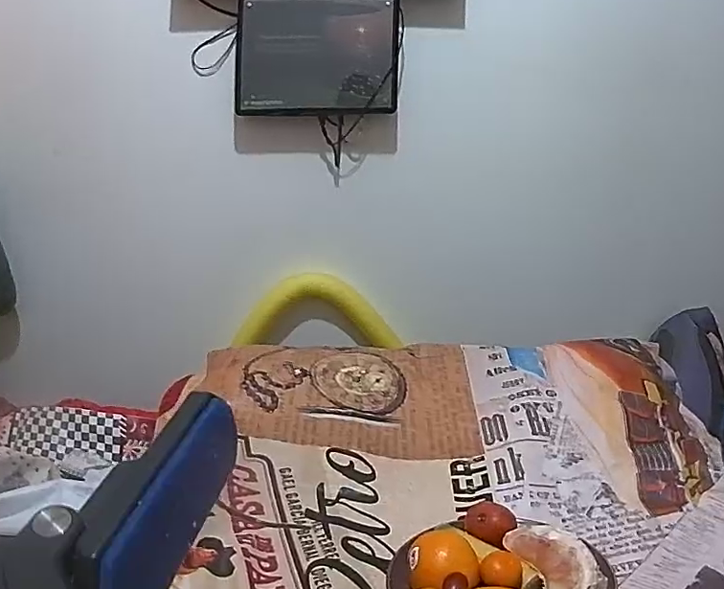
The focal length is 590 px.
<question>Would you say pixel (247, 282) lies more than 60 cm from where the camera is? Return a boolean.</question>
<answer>True</answer>
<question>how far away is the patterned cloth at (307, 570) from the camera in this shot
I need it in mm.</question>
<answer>503 mm</answer>
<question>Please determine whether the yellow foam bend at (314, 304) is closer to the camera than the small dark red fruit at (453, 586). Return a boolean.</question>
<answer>False</answer>
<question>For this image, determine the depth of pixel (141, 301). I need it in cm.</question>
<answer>155.1 cm</answer>
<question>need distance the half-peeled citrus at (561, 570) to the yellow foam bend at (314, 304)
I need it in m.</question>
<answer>1.185 m</answer>
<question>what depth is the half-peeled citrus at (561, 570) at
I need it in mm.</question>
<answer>417 mm</answer>
